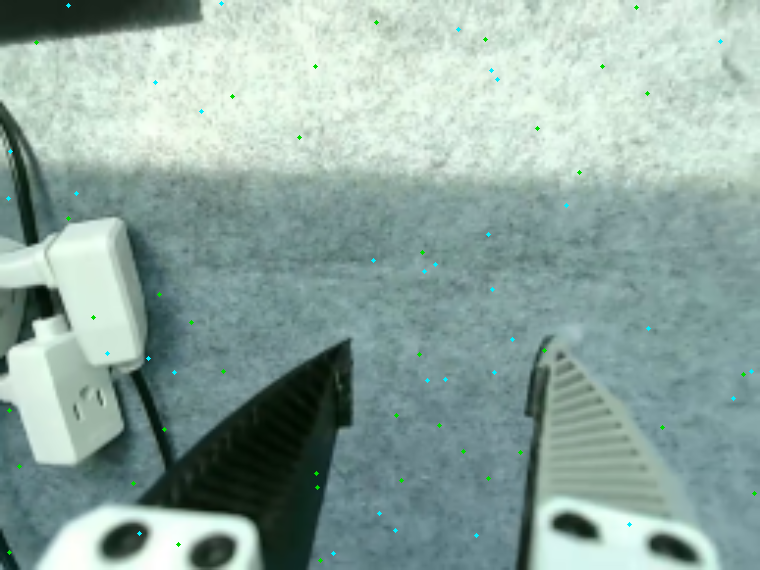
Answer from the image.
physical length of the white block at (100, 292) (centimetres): 5.2
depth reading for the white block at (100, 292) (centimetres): 17.8
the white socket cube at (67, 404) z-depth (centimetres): 19.7
